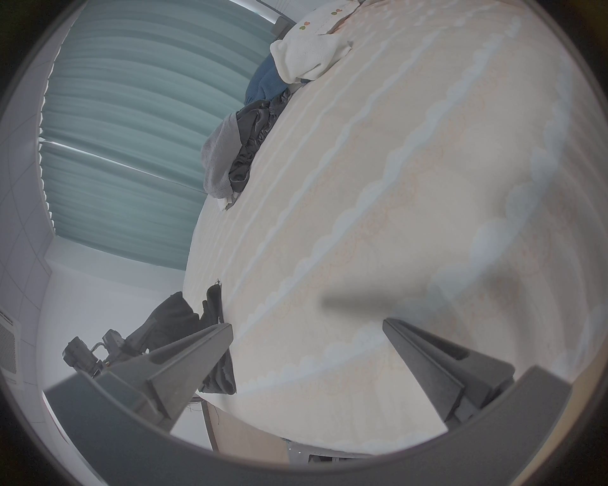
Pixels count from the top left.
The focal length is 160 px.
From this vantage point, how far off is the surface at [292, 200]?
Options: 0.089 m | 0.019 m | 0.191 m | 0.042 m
0.191 m
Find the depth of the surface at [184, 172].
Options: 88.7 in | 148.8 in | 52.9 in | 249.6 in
52.9 in
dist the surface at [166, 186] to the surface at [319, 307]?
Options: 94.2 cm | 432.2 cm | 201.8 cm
201.8 cm
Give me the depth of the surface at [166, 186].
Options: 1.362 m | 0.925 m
1.362 m
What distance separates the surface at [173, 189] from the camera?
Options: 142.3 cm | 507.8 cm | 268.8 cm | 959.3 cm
142.3 cm
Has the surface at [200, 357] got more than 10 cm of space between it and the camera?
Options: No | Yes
No
